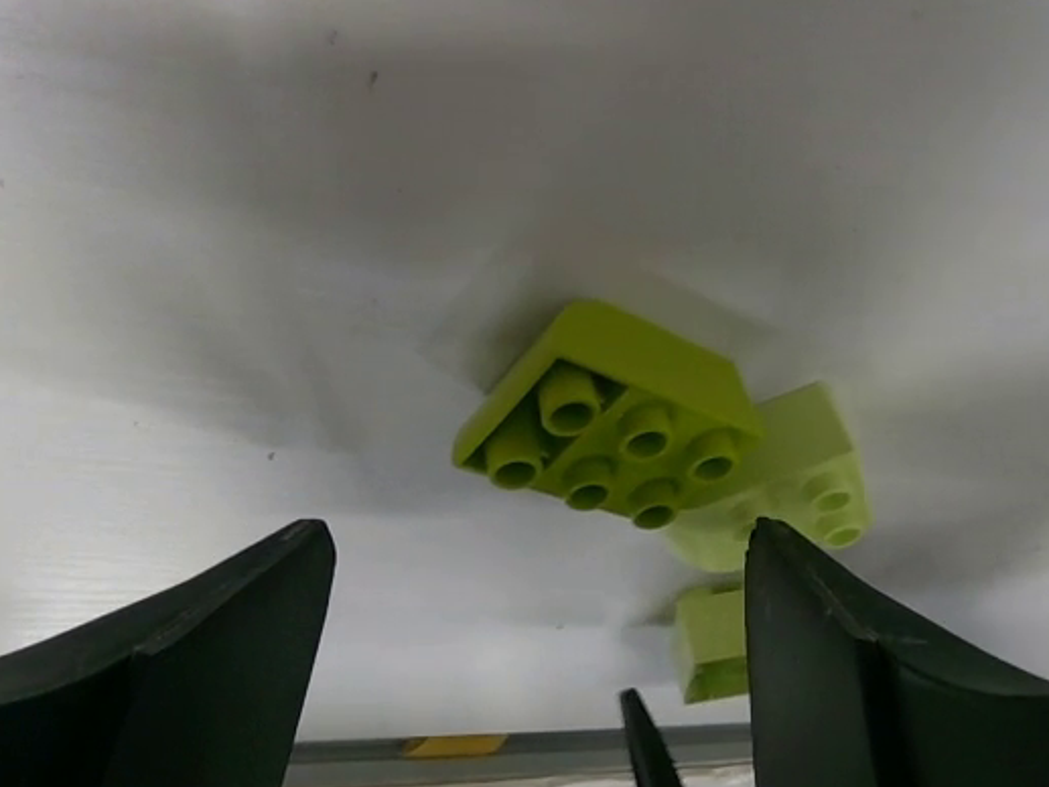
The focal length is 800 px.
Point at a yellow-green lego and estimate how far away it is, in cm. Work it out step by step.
Pixel: (617, 418)
Edge pixels: (575, 508), (660, 326)
Size in pixels = sqrt((660 - 575)^2 + (508 - 326)^2) = 201 px
Physical size ≈ 3.6 cm
Distance = focal length * physical size / size in pixels = 800 * 3.6 / 201 = 14.3 cm
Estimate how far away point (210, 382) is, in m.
0.139
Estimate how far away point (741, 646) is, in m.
0.213
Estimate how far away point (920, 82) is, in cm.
11.3
